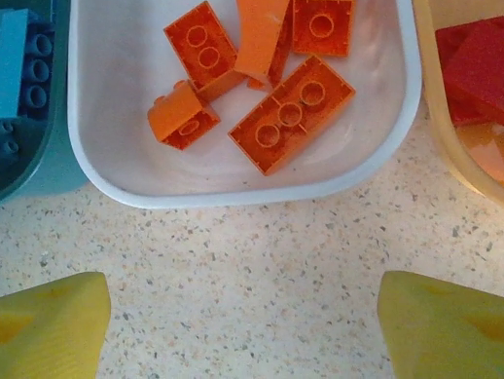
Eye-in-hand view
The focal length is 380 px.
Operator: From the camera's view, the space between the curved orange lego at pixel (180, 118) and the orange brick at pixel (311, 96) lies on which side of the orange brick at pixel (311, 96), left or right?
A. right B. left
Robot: B. left
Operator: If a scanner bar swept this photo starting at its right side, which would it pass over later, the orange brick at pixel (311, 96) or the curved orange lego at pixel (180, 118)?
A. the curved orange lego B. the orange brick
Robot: A. the curved orange lego
